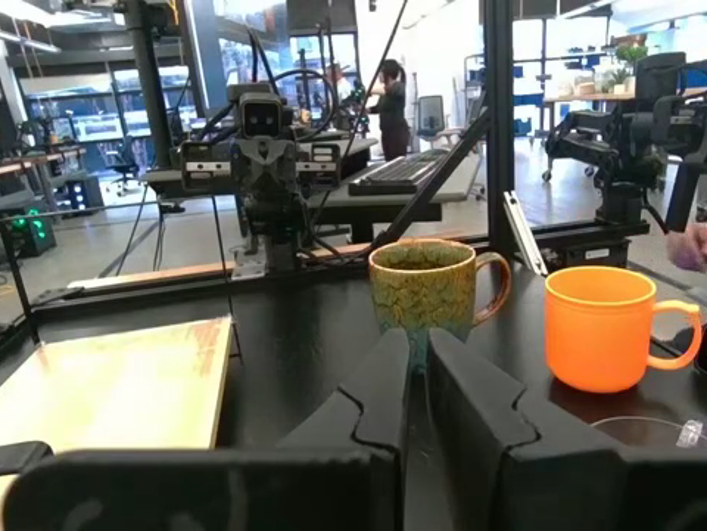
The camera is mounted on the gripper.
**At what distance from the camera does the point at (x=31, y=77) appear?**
450.6 centimetres

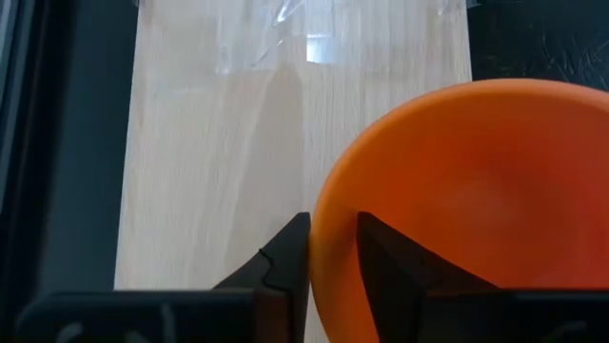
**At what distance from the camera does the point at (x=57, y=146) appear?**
19.6 centimetres

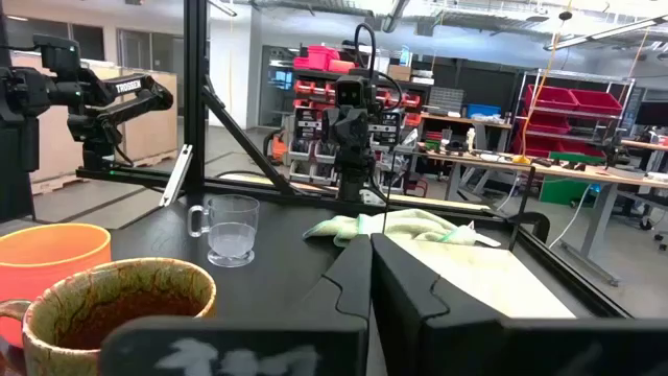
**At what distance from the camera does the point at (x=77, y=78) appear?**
69.9 centimetres

